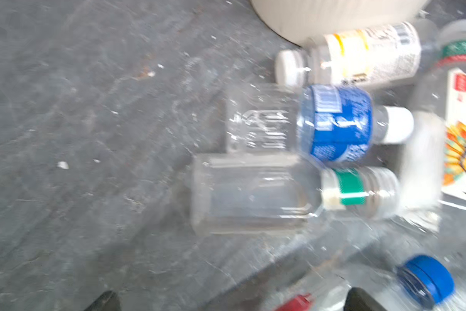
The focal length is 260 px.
If the centre marker had to be moved to sit on the blue-labelled bottle located at (322, 120), should the marker go left or right?
A) right
B) left
A
Suppose someone pokes the blue-labelled bottle located at (322, 120) so it slides left in the picture; does it go away from the centre or toward the centre of the frame?
A) toward the centre
B) away from the centre
A
